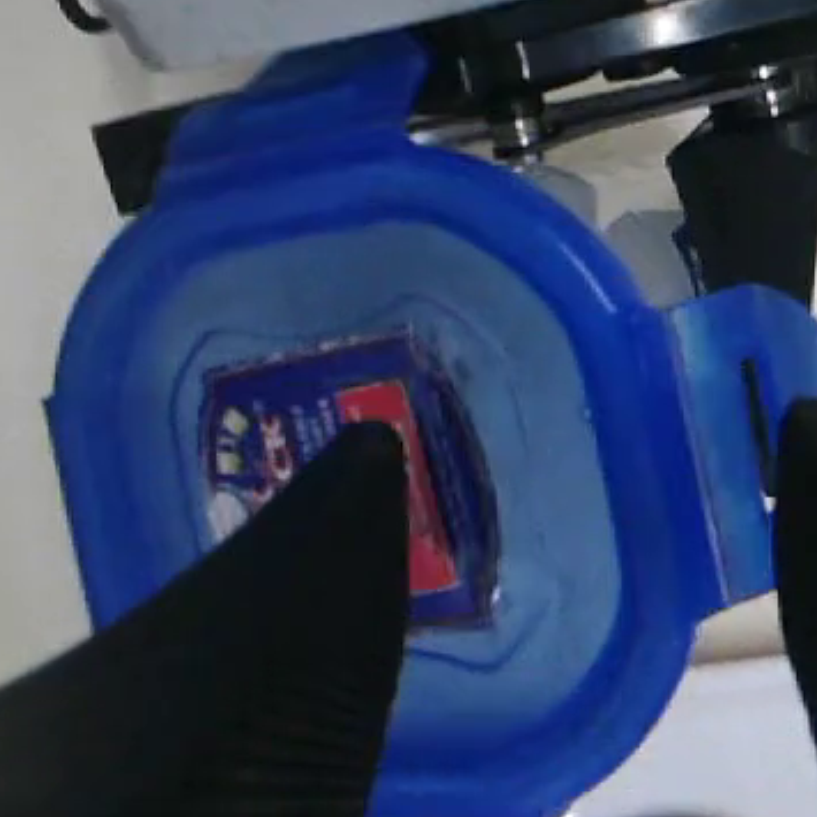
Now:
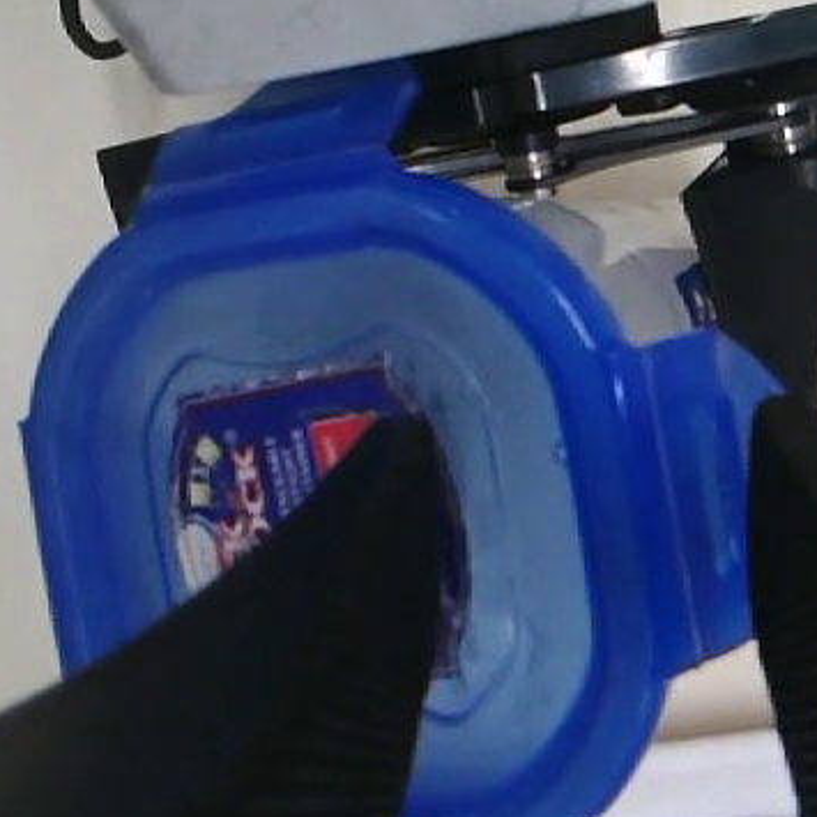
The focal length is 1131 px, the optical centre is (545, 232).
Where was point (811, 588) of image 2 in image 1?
on the gripper
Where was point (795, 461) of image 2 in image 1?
on the gripper
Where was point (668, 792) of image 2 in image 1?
hidden
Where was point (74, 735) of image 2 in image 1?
on the gripper
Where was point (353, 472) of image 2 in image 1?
on the gripper
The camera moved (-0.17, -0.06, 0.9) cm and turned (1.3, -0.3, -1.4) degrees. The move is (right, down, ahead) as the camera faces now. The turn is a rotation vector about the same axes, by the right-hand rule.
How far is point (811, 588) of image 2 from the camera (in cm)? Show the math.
Match in image 1: it moves with the camera, so can't triangulate
Depth by eye ≈ 9.5 cm
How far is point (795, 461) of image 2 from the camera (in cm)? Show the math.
Match in image 1: it moves with the camera, so can't triangulate
Depth by eye ≈ 10.1 cm
